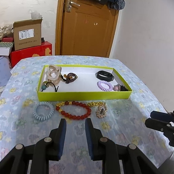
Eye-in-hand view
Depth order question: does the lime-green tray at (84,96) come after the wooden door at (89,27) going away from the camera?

No

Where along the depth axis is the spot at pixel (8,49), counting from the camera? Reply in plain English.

Looks like 47.9 cm.

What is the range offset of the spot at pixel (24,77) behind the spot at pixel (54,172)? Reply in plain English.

The spot at pixel (24,77) is farther by 18.7 cm.

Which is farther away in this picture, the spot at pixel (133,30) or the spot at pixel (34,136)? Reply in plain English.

The spot at pixel (133,30) sits farther back.

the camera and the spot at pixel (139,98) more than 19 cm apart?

Yes

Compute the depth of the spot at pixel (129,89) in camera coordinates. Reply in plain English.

29.5 cm.

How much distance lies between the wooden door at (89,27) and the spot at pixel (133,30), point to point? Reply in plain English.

approx 65.2 cm

